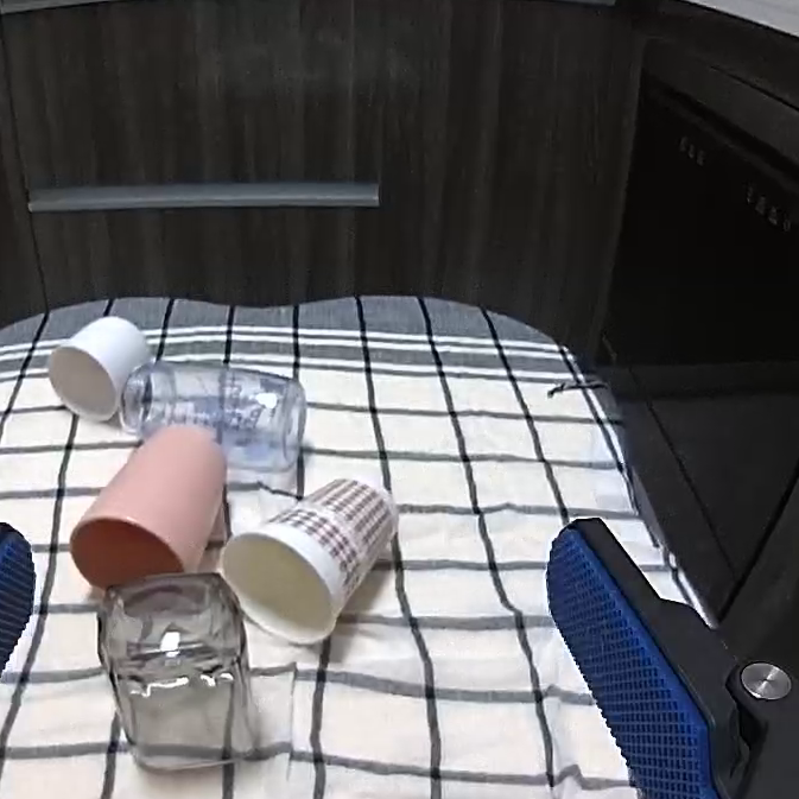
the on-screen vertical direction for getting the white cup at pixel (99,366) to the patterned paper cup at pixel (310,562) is down
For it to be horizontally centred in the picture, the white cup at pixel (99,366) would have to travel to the right.
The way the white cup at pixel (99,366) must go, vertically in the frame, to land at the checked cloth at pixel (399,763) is down.
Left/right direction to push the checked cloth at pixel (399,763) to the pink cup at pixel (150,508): left.
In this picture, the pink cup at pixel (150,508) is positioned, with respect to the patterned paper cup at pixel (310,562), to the left.
